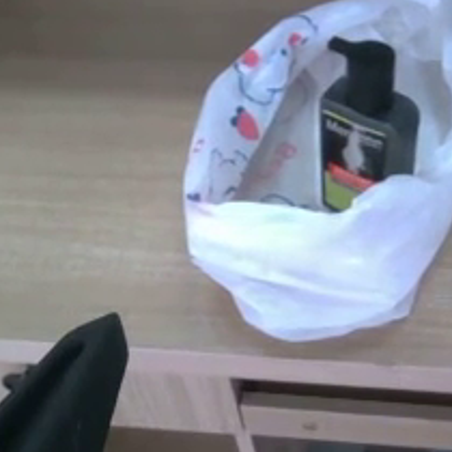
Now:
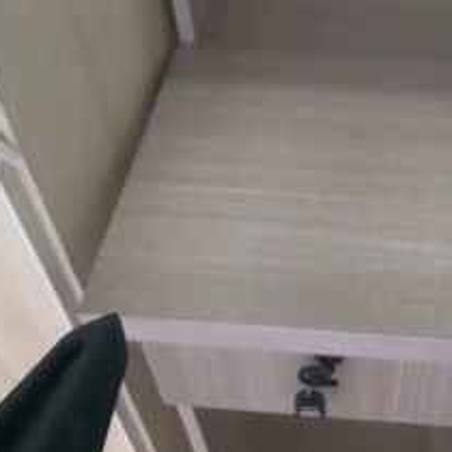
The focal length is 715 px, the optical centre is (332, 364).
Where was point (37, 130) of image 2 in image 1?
out of view
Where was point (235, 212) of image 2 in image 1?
out of view
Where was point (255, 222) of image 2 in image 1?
out of view
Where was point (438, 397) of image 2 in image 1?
[164, 402]
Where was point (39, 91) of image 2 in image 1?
out of view
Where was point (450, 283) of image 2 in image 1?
[144, 289]
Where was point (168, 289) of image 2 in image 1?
out of view
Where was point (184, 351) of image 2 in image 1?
out of view
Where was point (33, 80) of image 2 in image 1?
out of view
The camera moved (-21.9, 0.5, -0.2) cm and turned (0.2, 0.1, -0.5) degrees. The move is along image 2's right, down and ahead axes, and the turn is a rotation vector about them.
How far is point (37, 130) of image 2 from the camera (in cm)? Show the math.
In image 1: out of view, so can't triangulate
Depth ~ 47.2 cm
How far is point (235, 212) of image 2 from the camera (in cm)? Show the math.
In image 1: out of view, so can't triangulate
Depth ~ 54.6 cm
